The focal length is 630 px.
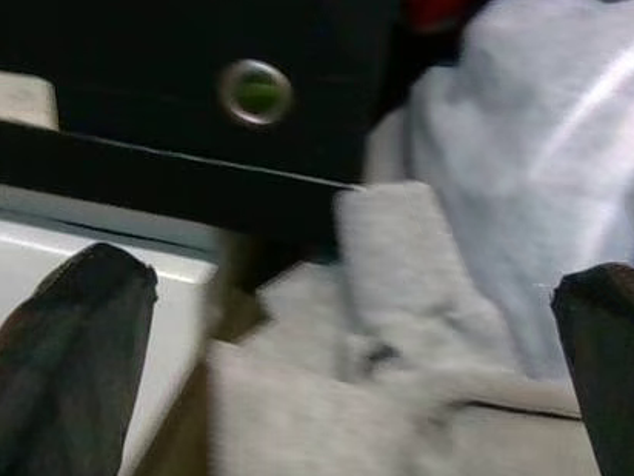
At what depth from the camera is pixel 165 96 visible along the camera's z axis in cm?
23.3

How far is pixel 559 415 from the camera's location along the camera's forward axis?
0.505 feet

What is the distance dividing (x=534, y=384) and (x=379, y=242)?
0.258ft

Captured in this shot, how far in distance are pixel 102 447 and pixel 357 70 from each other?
175mm

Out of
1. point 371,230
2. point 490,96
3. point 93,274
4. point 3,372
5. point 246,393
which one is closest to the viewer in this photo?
point 3,372

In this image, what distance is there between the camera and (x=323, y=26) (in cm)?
21.7

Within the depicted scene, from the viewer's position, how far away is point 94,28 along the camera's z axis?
0.733 feet

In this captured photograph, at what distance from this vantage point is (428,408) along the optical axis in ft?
0.517

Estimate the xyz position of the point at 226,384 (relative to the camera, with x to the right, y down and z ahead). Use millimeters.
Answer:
(-24, 39, 163)

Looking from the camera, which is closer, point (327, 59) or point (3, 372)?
point (3, 372)

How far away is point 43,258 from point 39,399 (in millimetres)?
243

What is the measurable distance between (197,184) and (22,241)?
95mm

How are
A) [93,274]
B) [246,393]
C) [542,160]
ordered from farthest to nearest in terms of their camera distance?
[542,160], [246,393], [93,274]

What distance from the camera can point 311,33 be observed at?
21.8cm

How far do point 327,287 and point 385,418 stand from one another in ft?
0.326

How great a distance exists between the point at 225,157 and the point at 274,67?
0.041 meters

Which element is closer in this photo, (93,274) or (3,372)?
(3,372)

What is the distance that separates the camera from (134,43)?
22.5 cm

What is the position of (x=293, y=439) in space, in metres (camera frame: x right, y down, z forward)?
(-0.006, 0.051, 0.155)

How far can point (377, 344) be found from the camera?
211 mm

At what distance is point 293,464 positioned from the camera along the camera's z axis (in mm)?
152

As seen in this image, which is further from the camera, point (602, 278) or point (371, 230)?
point (371, 230)

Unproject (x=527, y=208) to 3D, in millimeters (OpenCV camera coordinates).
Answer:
(83, -12, 249)
